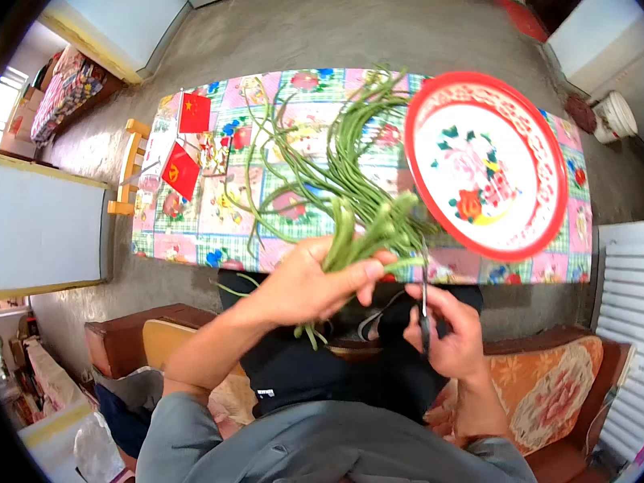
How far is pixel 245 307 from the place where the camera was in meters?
0.245

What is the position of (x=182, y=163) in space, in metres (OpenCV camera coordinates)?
(-0.264, -0.144, 0.394)

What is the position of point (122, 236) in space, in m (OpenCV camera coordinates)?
(-1.161, -0.030, 1.085)

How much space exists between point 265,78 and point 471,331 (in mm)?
631

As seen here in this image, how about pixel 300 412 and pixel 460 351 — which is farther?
pixel 300 412

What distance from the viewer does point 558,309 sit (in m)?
0.794

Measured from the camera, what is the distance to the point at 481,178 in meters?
0.418

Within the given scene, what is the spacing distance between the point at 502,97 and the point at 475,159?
0.155 metres

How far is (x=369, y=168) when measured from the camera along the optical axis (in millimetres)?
453

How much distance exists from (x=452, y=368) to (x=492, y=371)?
490mm

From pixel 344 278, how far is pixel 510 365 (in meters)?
0.688

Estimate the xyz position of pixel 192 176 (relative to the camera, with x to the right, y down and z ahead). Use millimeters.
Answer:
(-258, -127, 431)

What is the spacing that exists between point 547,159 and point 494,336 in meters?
0.867

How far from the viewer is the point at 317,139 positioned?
0.467 meters

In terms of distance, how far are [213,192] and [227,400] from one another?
0.595 meters

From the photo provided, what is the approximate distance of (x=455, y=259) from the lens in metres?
0.431

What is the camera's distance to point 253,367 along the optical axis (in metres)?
0.506

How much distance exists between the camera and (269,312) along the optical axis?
23.0 centimetres

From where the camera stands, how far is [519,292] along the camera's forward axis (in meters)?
0.830
